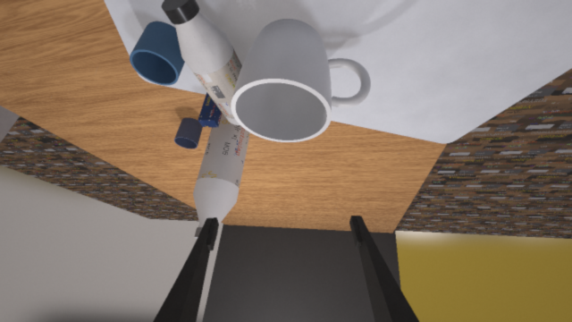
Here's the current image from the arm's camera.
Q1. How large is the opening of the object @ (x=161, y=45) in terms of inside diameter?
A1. 0.045 m

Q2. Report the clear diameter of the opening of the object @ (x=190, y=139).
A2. 0.037 m

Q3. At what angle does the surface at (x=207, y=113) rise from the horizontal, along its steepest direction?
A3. 90 degrees

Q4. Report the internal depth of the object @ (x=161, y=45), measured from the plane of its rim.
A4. 0.043 m

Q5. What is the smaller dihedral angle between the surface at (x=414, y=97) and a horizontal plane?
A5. 0 degrees

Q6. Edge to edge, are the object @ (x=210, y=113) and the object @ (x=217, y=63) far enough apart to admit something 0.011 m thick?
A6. no

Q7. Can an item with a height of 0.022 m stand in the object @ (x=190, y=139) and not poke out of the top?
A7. yes

